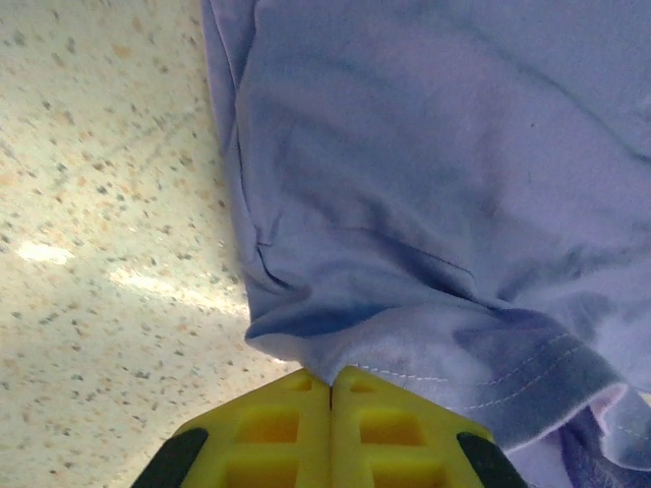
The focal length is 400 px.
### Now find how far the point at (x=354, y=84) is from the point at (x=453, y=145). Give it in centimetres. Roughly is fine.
6

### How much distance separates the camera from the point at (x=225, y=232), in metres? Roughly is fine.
0.16

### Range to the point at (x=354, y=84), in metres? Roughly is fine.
0.16

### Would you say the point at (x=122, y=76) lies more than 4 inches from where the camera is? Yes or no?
yes

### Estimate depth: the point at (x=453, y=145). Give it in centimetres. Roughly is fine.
18

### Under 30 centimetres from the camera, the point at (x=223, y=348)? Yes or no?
yes

